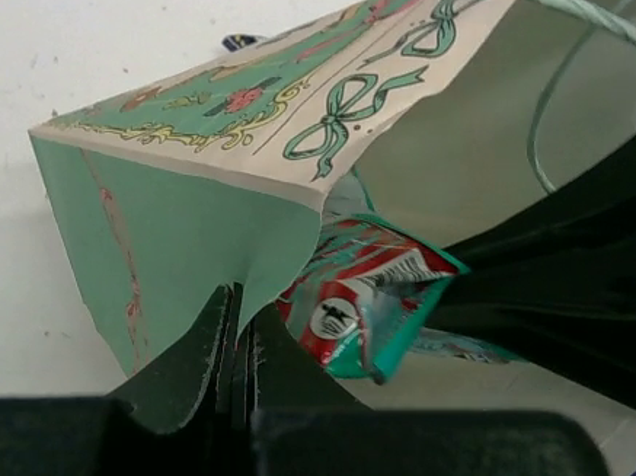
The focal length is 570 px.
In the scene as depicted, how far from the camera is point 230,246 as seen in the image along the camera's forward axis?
0.139 meters

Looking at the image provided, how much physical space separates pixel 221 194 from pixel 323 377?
5.9cm

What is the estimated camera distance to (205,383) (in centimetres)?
8.6

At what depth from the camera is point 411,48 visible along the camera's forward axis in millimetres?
127

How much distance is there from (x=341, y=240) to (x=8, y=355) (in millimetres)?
263

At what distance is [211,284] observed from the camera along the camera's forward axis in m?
0.152

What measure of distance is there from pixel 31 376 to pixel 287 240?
27.8 centimetres

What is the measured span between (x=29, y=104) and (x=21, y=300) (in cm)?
15.8

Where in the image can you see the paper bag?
[219, 156]

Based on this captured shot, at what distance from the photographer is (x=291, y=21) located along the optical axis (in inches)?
20.84

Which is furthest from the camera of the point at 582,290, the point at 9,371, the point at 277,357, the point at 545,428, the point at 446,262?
the point at 9,371

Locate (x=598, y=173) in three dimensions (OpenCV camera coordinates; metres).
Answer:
(0.066, -0.015, 0.139)

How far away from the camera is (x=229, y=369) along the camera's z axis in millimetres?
96

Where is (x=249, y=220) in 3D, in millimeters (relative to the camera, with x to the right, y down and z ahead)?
(-16, -4, 129)

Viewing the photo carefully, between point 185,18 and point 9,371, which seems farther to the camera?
point 185,18

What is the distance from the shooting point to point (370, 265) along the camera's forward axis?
15.3 cm

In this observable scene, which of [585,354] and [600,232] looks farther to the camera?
[585,354]

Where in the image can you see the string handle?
(594,19)

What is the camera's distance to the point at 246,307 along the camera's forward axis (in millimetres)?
132
